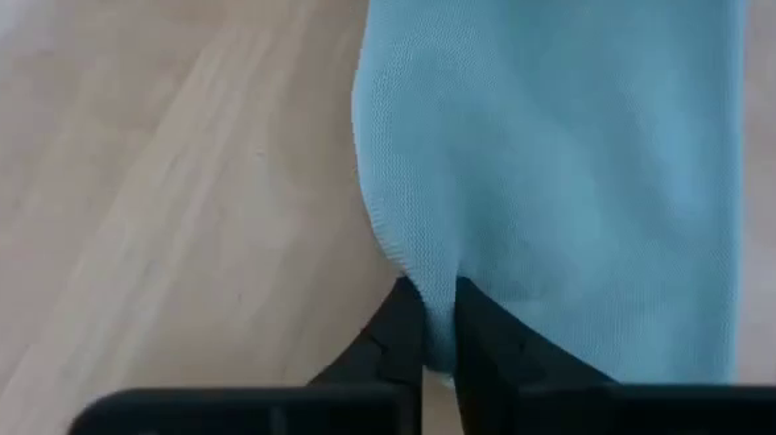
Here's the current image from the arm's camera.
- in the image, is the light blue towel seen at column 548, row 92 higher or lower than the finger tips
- Higher.
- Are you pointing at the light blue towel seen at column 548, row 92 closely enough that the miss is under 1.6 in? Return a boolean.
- False
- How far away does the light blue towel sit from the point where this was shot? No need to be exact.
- 4 in.
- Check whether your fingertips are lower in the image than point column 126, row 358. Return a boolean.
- False.
